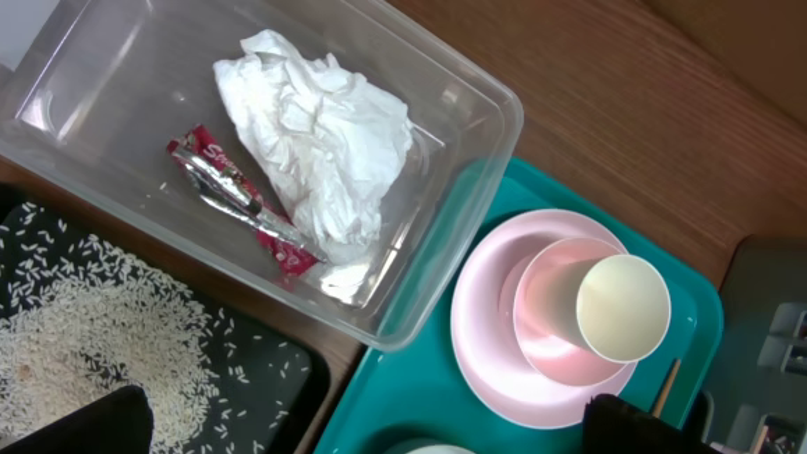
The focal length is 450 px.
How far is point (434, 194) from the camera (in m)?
0.380
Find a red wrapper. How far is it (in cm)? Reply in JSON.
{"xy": [236, 195], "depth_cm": 30.2}
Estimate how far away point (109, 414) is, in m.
0.080
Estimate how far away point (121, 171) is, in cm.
33.1
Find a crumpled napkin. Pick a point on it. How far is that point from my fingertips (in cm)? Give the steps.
Where the fingertips would meet: at (366, 412), depth ≈ 9.5 cm
Crumpled napkin: at (319, 139), depth ≈ 31.9 cm
Ahead = object depth - fingertip depth = 31.9 - 9.5 = 22.4 cm
Right of the fingertips ≈ -3.5 cm
Down from the fingertips ≈ -11.3 cm
Straight-line distance = sqrt(ahead^2 + right^2 + down^2) = sqrt(22.4^2 + (-3.5)^2 + (-11.3)^2) = 25.3 cm
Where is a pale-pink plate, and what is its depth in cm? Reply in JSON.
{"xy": [480, 348], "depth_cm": 38.2}
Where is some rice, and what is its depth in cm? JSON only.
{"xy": [75, 348], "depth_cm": 32.6}
